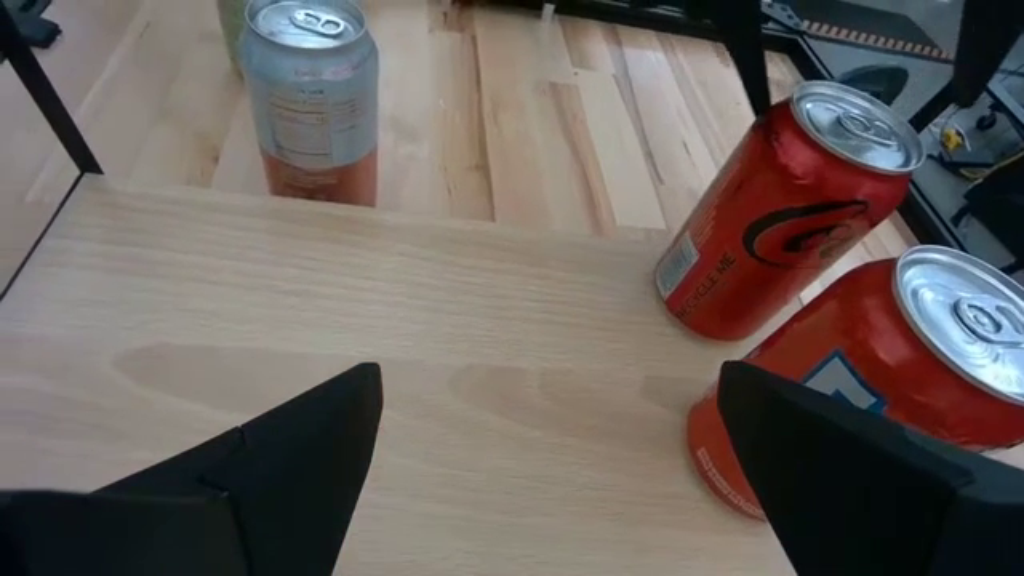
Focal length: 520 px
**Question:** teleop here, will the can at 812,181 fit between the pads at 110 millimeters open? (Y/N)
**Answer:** Y.

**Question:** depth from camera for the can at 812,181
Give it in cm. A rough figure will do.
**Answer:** It's 21 centimeters away.

